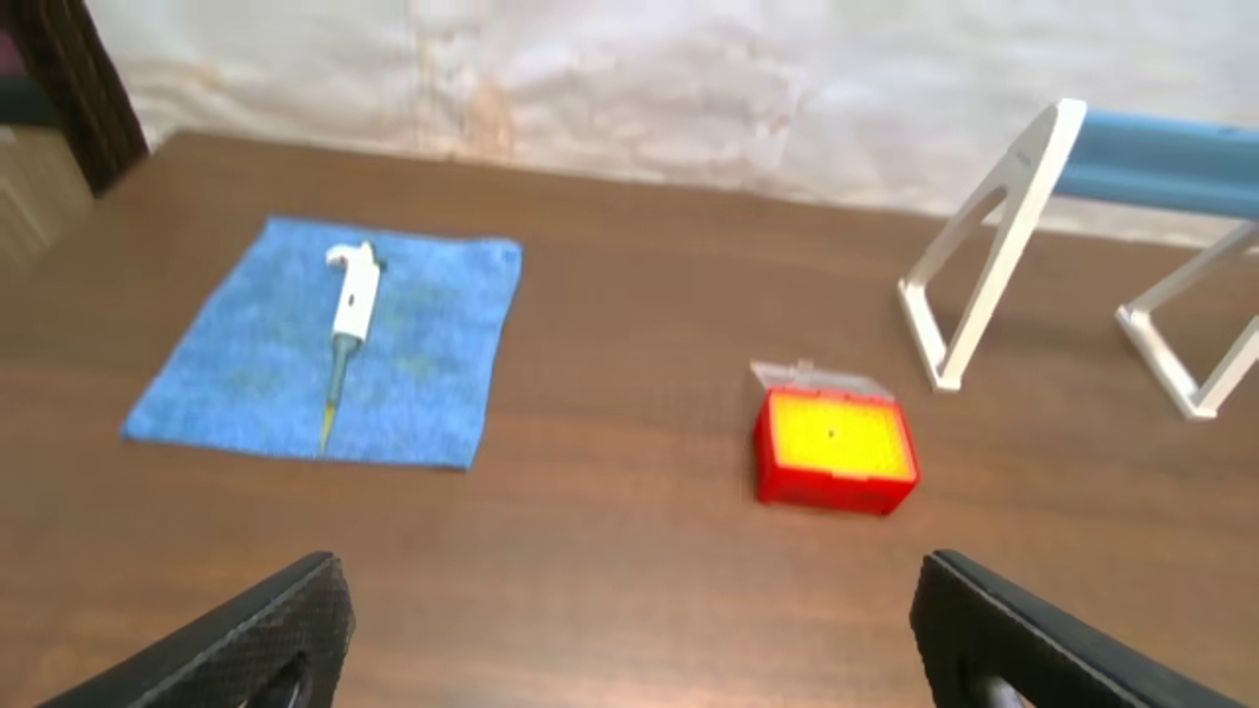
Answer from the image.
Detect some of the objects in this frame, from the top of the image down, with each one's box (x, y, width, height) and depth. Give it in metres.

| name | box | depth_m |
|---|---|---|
| white and blue rack | [899, 98, 360, 321] | 0.527 |
| blue cloth | [122, 218, 399, 252] | 0.587 |

